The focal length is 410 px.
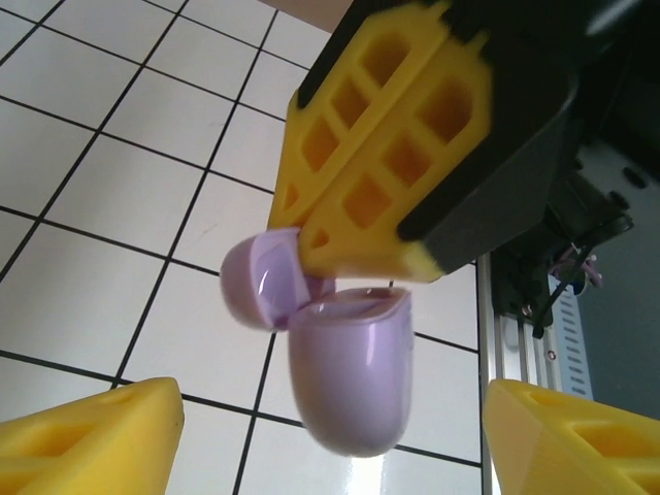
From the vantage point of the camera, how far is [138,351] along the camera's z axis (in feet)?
0.970

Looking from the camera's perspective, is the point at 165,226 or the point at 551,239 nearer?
the point at 165,226

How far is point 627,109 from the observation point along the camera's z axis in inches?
3.35

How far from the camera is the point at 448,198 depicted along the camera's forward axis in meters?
0.075

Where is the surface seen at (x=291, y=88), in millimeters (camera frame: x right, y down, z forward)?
(-43, -190, 477)

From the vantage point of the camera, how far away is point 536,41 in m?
0.066

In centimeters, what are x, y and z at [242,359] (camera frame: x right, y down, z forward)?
(-6.6, 8.6, 31.8)

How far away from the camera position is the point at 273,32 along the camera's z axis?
0.513 metres

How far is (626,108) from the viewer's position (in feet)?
0.279

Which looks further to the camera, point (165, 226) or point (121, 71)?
point (121, 71)

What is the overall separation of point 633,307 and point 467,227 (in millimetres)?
555

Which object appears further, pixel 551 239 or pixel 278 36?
pixel 278 36

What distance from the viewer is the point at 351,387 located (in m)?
0.068

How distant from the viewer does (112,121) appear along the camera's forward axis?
0.376 meters

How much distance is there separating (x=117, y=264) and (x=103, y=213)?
0.048 metres

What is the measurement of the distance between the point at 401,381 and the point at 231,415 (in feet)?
0.841

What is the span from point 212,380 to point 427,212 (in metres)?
0.270
